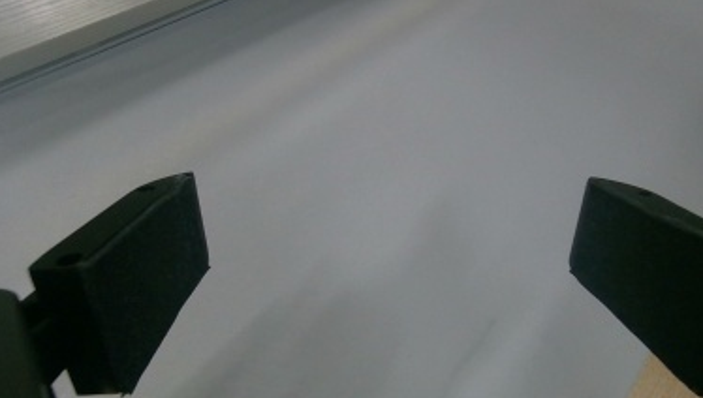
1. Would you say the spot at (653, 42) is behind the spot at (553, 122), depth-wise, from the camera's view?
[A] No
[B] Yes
B
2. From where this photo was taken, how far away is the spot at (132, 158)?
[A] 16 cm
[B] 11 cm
A
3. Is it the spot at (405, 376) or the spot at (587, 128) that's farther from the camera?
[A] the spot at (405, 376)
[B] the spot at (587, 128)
B
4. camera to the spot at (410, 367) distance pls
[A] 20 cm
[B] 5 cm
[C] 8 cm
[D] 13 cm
D
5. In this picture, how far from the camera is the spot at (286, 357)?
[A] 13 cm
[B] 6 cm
A
